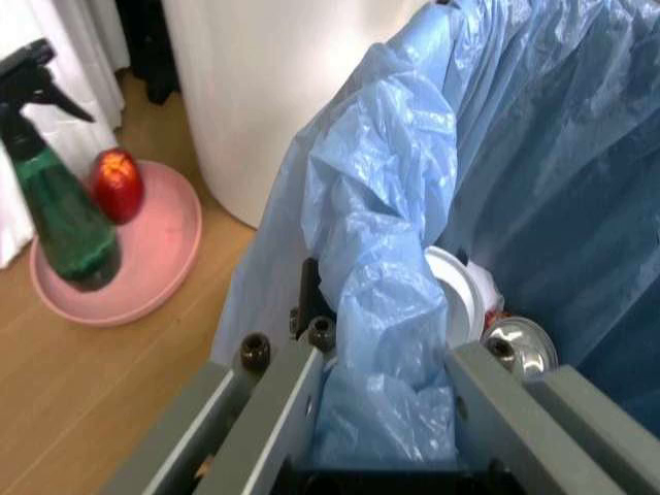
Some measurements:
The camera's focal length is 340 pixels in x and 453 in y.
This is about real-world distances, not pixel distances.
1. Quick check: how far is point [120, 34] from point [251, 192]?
36.0 cm.
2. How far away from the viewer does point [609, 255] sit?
20.2 cm.
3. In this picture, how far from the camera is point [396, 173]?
11.2 cm.
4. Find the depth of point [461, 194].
23.4 cm.
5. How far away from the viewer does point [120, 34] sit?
58.3 cm.
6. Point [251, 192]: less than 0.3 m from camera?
No.
